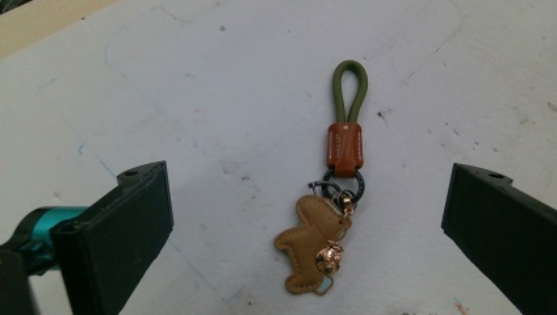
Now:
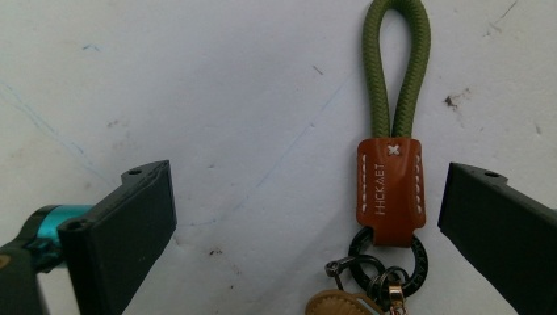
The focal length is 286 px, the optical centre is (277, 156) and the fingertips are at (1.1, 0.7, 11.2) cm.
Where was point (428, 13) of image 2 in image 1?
[368, 73]
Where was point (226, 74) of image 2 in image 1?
[258, 93]
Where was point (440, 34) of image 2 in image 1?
[375, 84]
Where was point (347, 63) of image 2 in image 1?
[324, 92]
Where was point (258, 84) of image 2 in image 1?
[275, 99]
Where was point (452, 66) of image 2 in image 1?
[381, 98]
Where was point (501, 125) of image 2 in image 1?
[409, 128]
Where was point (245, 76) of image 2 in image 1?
[268, 95]
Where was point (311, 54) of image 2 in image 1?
[305, 87]
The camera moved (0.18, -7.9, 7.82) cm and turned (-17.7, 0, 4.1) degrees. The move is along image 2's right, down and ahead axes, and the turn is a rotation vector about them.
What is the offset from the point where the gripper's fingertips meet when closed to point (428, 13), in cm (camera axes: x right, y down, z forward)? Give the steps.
Same point in image 1: (368, 73)
Lens distortion: small
Without the rotation = (368, 73) rotated by (17.7, 0, -4.1) degrees = (372, -44)
Parallax in y = -44 - 13 = -57 px
Pixels from centre = -44 - 156 = -200 px
Depth = (focal length * move down - pixels from centre * move ahead) / parallax = (286 * (-7.9) - (-200) * 7.82) / (-57) = (-2259.4 - (-1564)) / (-57) = -695.4 / (-57) = 12.2 cm
Right of the camera = (x - centre x) * depth / focal length = (428 - 277) * 12.2 / 286 = 6.4 cm
Down from the camera = (y - centre y) * depth / focal length = (13 - 156) * 12.2 / 286 = -6.1 cm
Offset = (right, down, depth) - fingertips = (6.4, -6.1, 12.2) - (1.1, 0.7, 11.2) = (5.3, -6.8, 1.0) cm
Between the fingers? no
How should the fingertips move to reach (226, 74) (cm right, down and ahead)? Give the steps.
Same point in image 1: (258, 93)
Lens distortion: small
Without the rotation = (258, 93) rotated by (17.7, 0, -4.1) degrees = (247, -8)
Parallax in y = -8 - 74 = -82 px
Pixels from centre = -8 - 156 = -164 px
Depth = (focal length * move down - pixels from centre * move ahead) / parallax = (286 * (-7.9) - (-164) * 7.82) / (-82) = (-2259.4 - (-1282.48)) / (-82) = -976.92 / (-82) = 11.9 cm
Right of the camera = (x - centre x) * depth / focal length = (226 - 277) * 11.9 / 286 = -2.1 cm
Down from the camera = (y - centre y) * depth / focal length = (74 - 156) * 11.9 / 286 = -3.4 cm
Offset = (right, down, depth) - fingertips = (-2.1, -3.4, 11.9) - (1.1, 0.7, 11.2) = (-3.2, -4.1, 0.7) cm
Between the fingers? no
